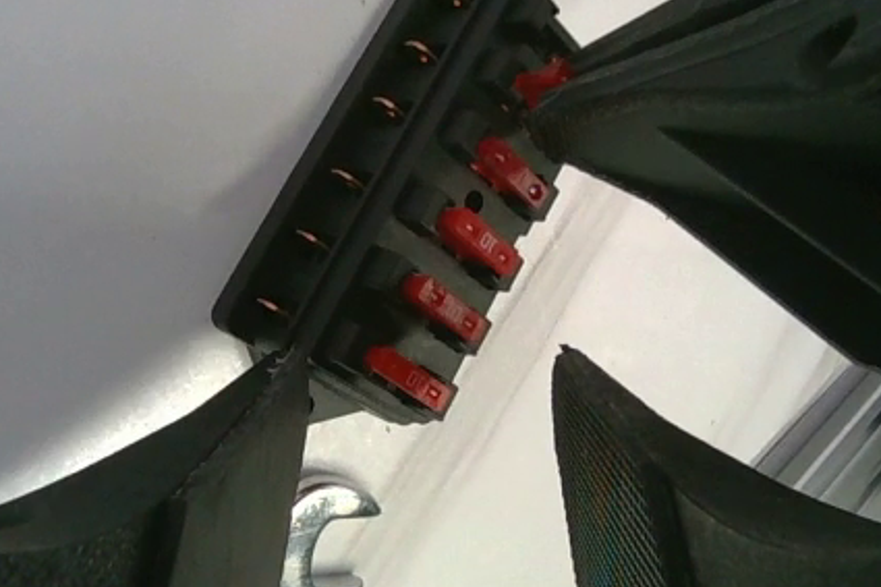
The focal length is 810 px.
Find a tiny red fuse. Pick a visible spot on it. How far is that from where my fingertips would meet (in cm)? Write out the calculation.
Where the fingertips would meet: pixel (395, 358), depth ≈ 15.0 cm
Tiny red fuse: pixel (463, 231), depth ≈ 14.7 cm
Forward = object depth - fingertip depth = 14.7 - 15.0 = -0.3 cm
Right of the fingertips ≈ 1.2 cm
Down from the fingertips ≈ -2.3 cm
Straight-line distance = sqrt(forward^2 + right^2 + down^2) = sqrt((-0.3)^2 + 1.2^2 + (-2.3)^2) = 2.6 cm
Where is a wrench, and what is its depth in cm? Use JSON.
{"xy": [326, 500], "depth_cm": 18.0}
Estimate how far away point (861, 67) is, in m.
0.09
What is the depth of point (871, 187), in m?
0.11
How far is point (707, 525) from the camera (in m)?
0.07
